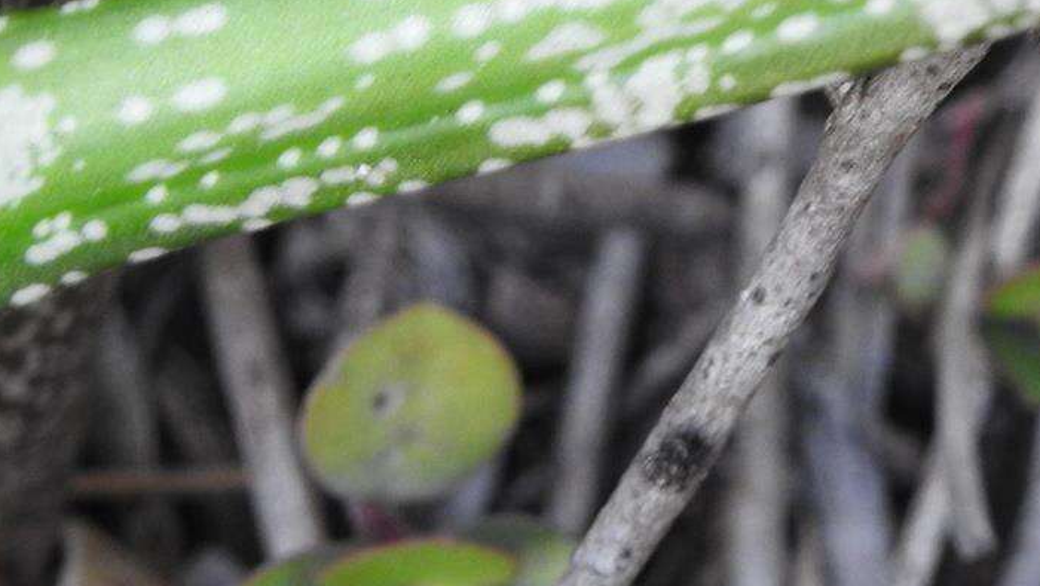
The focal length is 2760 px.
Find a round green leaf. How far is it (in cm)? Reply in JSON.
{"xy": [409, 408], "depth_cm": 18.0}
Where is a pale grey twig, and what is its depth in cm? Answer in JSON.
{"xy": [595, 380], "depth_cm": 20.5}
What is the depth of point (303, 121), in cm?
14.3
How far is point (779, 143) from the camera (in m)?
0.209
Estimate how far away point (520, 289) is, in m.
0.212
